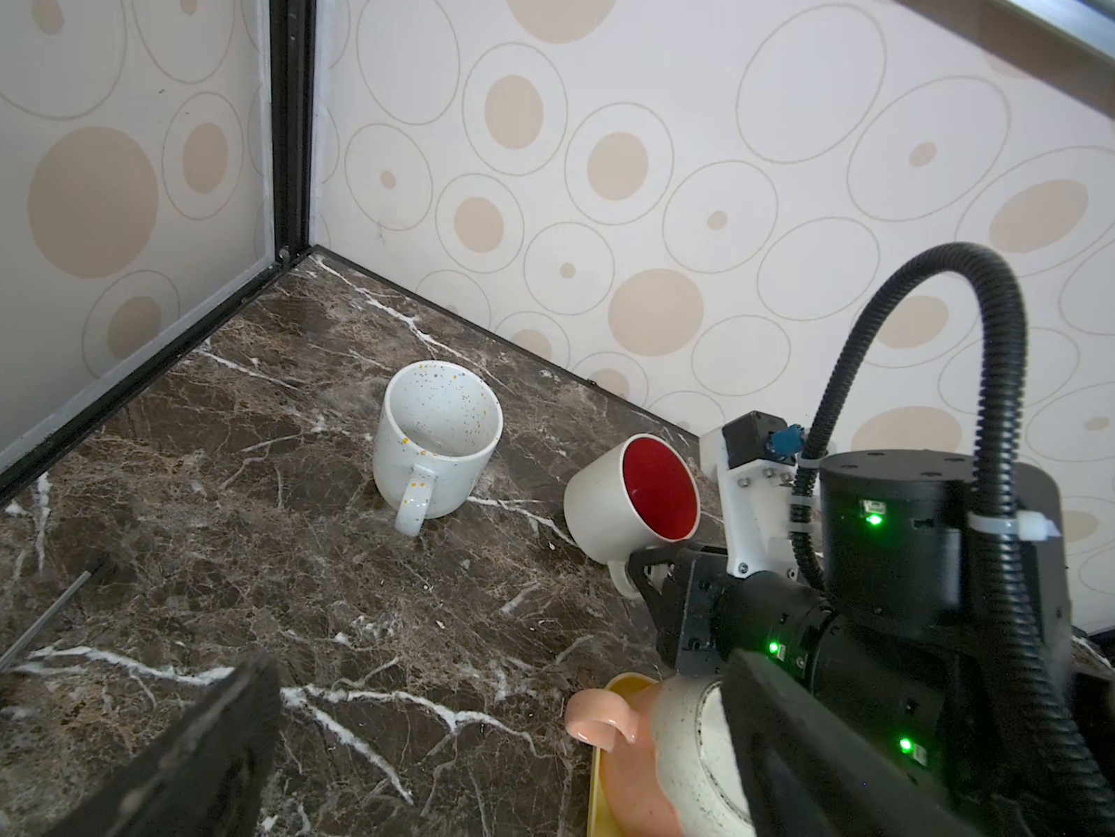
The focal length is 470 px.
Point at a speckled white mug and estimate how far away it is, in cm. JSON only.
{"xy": [440, 425], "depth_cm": 41.8}
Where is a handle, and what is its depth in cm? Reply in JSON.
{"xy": [412, 510], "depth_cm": 30.3}
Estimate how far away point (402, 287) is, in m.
0.595
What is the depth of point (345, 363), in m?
0.466
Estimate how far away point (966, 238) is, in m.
0.421
